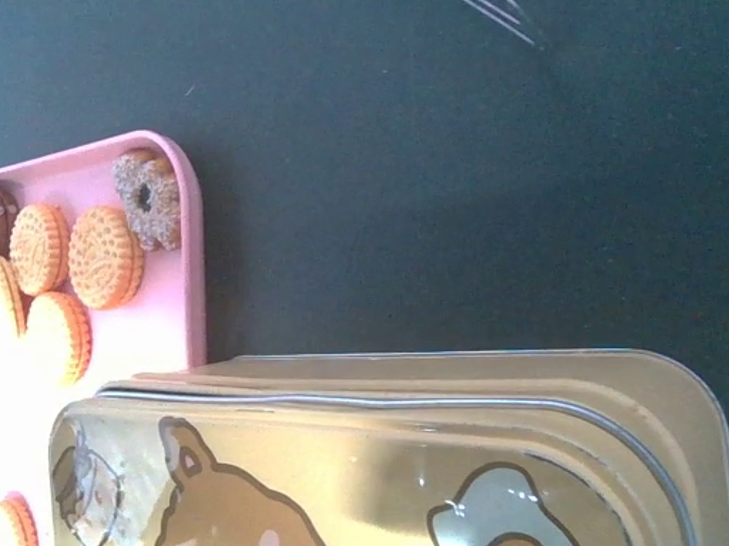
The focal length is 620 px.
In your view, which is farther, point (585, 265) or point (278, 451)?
point (585, 265)

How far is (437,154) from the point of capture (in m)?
0.18

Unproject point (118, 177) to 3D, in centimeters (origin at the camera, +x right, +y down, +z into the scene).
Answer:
(-10.5, -4.1, 26.6)

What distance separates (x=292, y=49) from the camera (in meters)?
0.22

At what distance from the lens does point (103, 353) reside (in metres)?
0.29

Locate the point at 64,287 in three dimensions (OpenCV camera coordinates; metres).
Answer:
(-0.152, 0.008, 0.314)

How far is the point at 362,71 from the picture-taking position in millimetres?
201

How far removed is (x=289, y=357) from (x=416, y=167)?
8.0 cm

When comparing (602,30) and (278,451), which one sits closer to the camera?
(278,451)

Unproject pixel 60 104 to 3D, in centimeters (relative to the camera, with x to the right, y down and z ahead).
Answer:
(-15.8, -8.8, 32.1)

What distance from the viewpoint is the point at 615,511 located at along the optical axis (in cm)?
8.8

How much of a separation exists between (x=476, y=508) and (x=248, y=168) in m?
0.17

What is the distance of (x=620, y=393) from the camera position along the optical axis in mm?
111

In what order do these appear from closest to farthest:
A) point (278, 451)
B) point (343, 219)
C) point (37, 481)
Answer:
point (278, 451) < point (343, 219) < point (37, 481)

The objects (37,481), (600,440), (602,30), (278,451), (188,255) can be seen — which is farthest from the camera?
(37,481)

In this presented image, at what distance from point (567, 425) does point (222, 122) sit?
190 millimetres

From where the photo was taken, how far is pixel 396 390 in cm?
12.5

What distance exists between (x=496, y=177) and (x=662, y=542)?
0.11 metres

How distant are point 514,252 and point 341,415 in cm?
7.6

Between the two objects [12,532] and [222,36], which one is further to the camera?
[12,532]

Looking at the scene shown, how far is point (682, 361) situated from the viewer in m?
0.14

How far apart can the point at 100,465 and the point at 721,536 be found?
0.16 metres

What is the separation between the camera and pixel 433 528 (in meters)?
0.11
